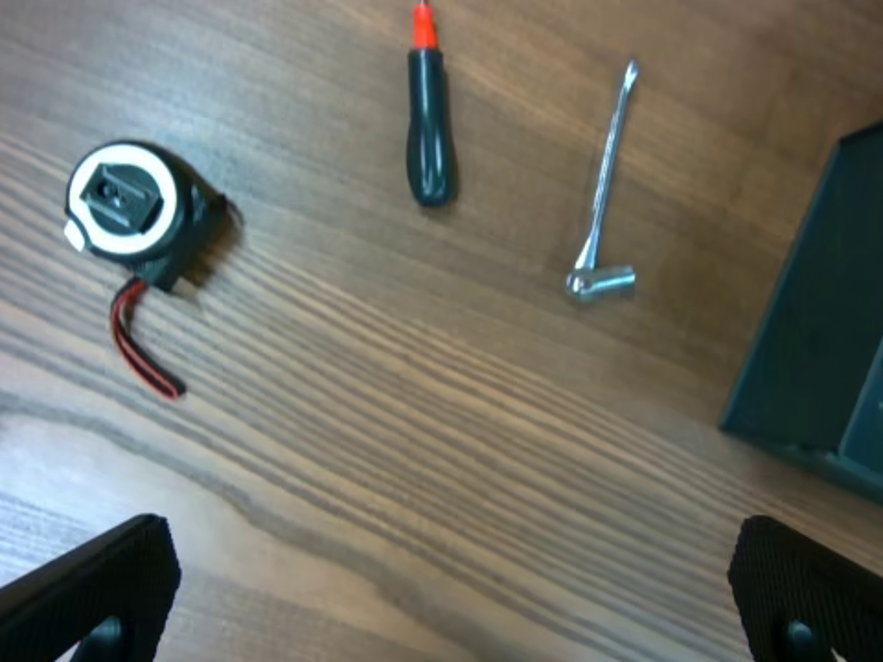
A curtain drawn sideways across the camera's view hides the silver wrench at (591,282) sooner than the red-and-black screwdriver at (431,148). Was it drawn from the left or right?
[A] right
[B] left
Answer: A
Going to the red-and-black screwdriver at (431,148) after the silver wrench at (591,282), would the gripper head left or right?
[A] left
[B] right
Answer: A
